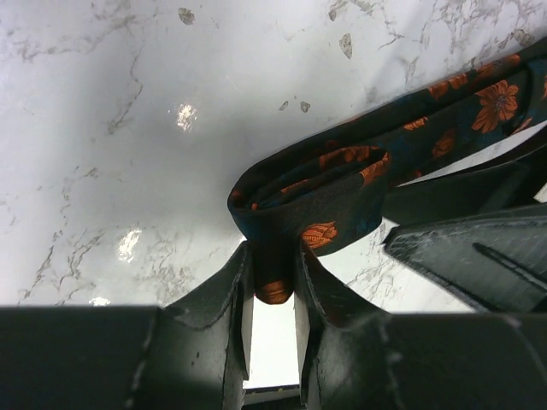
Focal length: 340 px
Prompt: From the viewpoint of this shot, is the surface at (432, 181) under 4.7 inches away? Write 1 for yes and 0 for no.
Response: 0

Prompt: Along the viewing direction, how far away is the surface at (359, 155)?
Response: 6.7 inches

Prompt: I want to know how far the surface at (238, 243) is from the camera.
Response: 6.9 inches

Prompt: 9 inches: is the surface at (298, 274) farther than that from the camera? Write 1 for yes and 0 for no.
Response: 0

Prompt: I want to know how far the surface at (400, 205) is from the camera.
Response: 7.8 inches

